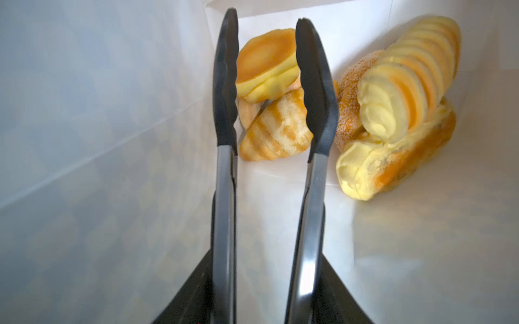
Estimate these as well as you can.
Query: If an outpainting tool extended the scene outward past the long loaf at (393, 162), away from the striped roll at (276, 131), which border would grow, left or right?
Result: right
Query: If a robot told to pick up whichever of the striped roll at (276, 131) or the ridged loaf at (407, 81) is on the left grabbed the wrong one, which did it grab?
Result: the ridged loaf
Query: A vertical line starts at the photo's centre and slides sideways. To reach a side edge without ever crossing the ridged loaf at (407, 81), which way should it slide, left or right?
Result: left
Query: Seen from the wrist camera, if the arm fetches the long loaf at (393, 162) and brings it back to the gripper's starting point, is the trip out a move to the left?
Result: no
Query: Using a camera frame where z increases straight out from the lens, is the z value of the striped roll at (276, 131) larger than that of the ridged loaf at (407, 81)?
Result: yes
